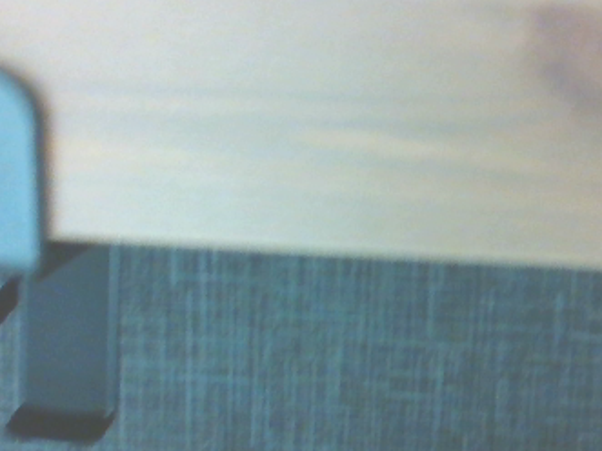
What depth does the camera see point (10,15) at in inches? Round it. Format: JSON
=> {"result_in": 14}
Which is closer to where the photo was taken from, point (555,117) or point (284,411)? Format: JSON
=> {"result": "point (555,117)"}
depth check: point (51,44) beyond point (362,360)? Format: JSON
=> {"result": false}
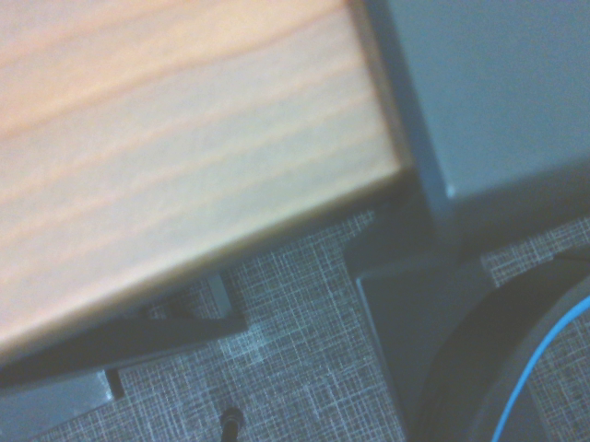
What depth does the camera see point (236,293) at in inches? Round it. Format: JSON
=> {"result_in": 36}
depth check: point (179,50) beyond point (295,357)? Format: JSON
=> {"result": false}
